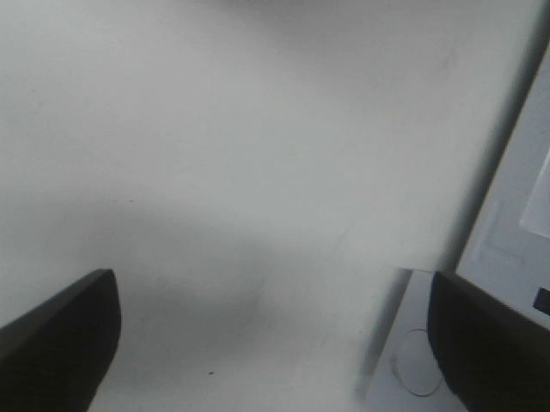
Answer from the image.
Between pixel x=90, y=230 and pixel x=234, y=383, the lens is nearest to pixel x=90, y=230.
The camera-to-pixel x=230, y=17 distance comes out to 21 centimeters.
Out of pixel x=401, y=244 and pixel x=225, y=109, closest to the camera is pixel x=225, y=109.
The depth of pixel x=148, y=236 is 21 centimeters.
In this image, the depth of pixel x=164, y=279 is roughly 22 centimeters.
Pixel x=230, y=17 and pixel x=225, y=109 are 4 centimeters apart.
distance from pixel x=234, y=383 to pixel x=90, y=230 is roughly 12 centimeters
